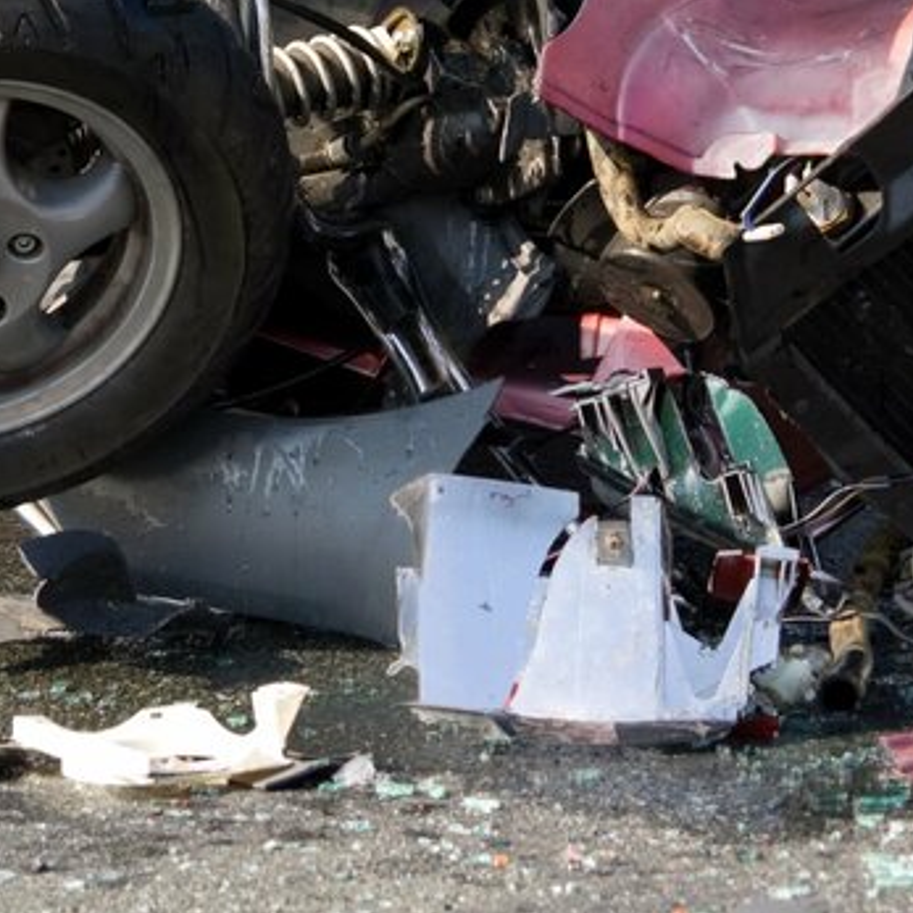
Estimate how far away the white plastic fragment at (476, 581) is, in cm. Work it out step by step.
Edges: (487, 479), (488, 717)
Actual size ≈ 30.6 cm
Size in pixels = √((488 - 487)² + (717 - 479)²) = 238 px
Focal length ≈ 6480 px
Distance = focal length × actual size / size in pixels = 6480 × 30.6 / 238 = 833.1 cm
